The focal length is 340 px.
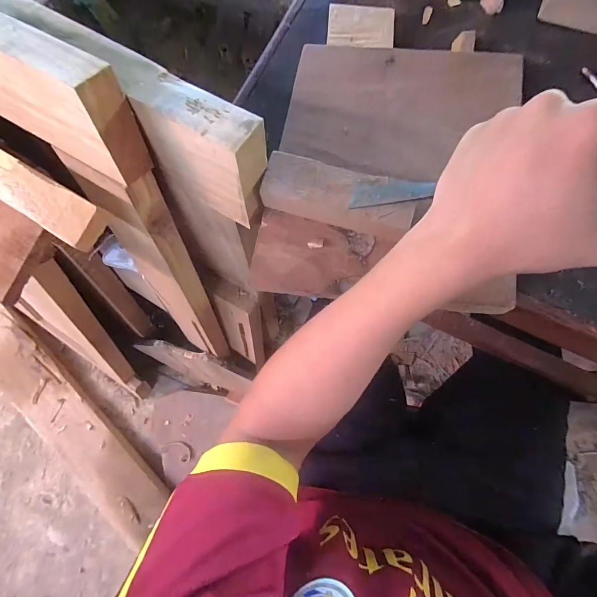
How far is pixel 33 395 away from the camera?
984 mm

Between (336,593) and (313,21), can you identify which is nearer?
(336,593)

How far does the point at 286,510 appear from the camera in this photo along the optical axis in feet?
0.78

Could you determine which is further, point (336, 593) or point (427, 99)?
point (427, 99)

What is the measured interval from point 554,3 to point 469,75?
116mm

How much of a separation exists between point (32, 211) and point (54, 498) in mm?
1027

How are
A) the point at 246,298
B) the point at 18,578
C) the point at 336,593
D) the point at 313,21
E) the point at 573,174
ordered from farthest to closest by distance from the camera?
1. the point at 18,578
2. the point at 246,298
3. the point at 313,21
4. the point at 336,593
5. the point at 573,174

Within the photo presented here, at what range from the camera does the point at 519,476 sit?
1.573ft

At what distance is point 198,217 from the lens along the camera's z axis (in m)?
0.40

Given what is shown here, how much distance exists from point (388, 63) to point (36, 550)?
54.85 inches

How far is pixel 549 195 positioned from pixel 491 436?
0.46 meters

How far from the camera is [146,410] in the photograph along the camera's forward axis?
99.4 centimetres

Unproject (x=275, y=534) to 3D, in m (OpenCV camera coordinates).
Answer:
(-0.015, 0.152, 0.220)

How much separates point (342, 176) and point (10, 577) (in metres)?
1.39

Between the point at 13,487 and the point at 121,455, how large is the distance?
36.9cm

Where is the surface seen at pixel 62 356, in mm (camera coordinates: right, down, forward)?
(-743, 182, 1063)

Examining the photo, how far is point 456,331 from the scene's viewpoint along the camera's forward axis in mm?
560

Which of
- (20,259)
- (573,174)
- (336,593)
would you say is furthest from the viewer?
(20,259)

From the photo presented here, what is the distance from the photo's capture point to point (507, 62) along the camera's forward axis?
1.103 ft

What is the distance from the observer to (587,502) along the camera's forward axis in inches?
37.45

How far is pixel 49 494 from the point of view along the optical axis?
38.25 inches

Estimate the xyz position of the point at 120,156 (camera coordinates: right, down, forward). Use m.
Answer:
(-0.147, -0.117, 0.281)

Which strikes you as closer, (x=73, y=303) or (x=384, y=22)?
(x=384, y=22)
